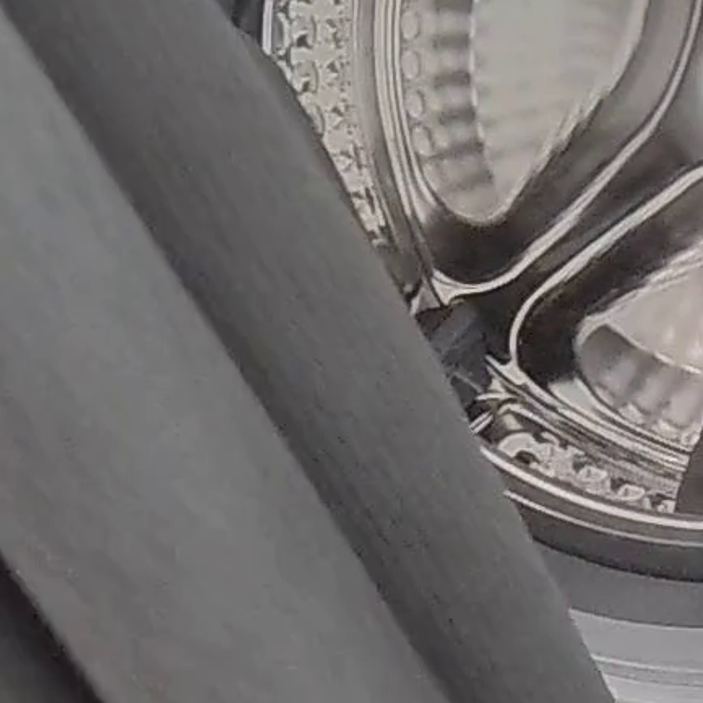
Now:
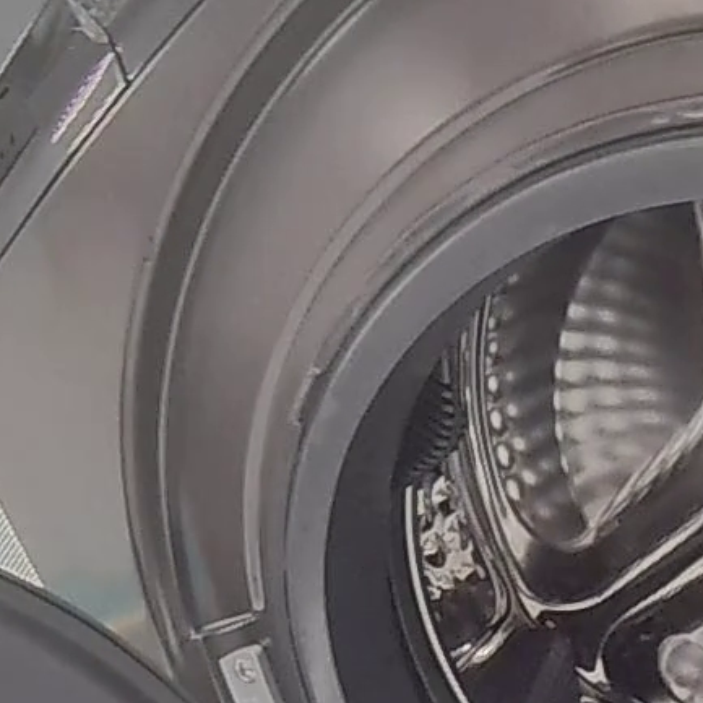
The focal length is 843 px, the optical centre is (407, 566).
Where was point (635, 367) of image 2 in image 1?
[555, 0]
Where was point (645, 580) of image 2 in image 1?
[558, 250]
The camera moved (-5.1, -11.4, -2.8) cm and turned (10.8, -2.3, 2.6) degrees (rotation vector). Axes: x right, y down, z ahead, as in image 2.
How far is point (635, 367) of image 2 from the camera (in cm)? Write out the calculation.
Match in image 1: (555, 0)
Lens distortion: too large to triangulate
Depth by eye ≈ 49.8 cm
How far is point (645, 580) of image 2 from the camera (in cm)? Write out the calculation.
Match in image 1: (558, 250)
Lens distortion: too large to triangulate
Depth by eye ≈ 53.9 cm
